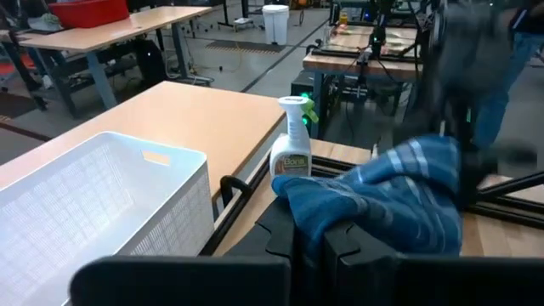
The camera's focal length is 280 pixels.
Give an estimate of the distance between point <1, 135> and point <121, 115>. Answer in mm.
2675 mm
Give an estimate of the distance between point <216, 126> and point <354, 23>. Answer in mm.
1987 mm
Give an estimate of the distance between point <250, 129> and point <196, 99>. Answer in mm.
379 mm
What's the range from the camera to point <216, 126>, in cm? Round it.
105 cm
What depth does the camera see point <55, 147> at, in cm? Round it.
96 cm
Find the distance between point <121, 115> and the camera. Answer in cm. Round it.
116 cm
